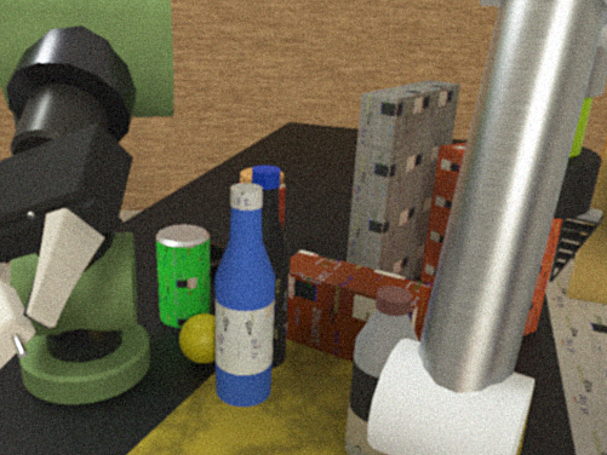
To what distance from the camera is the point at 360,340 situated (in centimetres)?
51.9

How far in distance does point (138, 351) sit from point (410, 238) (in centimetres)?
42.2

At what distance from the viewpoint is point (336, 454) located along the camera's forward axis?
1.825ft

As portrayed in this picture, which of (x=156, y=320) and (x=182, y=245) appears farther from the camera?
(x=156, y=320)

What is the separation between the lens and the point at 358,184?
0.78 meters

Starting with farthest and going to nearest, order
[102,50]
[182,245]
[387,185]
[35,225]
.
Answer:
1. [387,185]
2. [182,245]
3. [102,50]
4. [35,225]

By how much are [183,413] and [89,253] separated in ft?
1.09

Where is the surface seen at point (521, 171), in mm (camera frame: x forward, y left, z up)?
(319, -116, 30)

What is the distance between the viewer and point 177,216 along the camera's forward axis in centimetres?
112.7

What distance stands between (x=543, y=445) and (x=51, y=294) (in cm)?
50.4

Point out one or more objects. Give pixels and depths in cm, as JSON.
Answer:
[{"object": "ball", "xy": [199, 338], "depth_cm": 65.0}, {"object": "can", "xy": [183, 274], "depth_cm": 71.7}, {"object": "box", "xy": [398, 173], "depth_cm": 77.2}]

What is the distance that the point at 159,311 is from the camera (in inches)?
31.02

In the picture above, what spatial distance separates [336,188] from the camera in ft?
4.41

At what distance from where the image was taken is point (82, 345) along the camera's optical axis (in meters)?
0.60

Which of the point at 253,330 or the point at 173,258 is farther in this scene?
the point at 173,258

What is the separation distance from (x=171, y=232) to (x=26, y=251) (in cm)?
39.2

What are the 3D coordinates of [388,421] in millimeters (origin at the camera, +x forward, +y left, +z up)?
(342, -49, -113)

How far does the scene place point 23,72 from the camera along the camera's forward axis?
36.9cm
